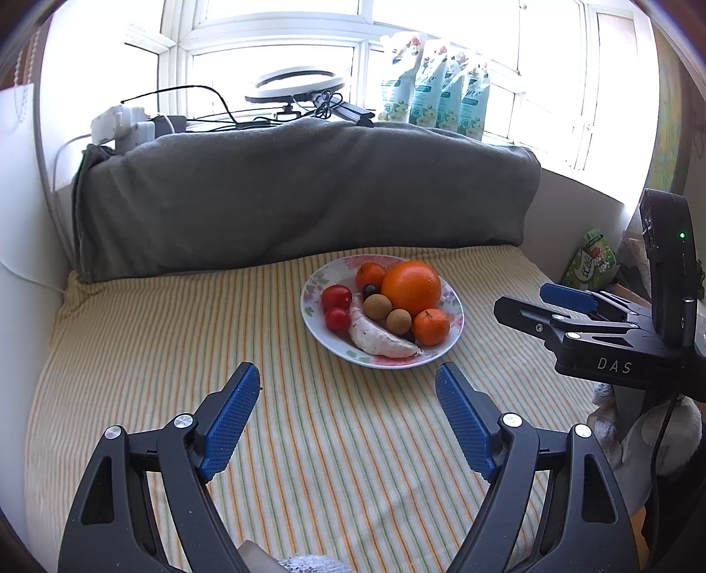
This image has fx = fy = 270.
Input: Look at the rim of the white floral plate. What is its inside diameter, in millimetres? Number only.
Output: 164
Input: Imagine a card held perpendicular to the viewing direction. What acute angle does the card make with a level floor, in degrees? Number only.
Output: 52
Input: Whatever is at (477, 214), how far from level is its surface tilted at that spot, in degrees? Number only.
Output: 84
